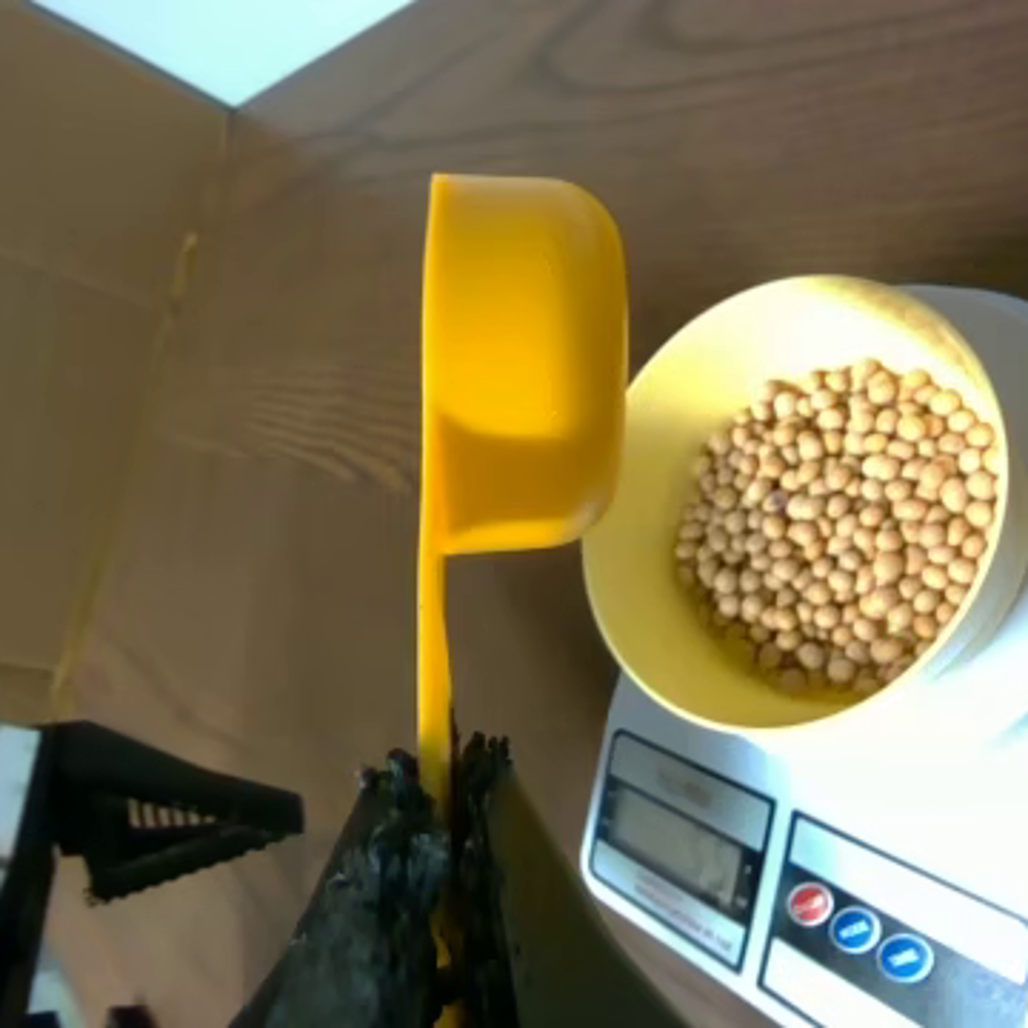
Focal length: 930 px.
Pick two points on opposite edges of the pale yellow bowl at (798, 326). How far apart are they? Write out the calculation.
Actual size ~ 11.4 cm
Opposite edges: (750, 733), (884, 287)
Size in the image = sqrt((884 - 750)**2 + (733 - 287)**2) = 466 px
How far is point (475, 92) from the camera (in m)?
0.57
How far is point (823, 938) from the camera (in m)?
0.26
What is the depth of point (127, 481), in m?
0.92
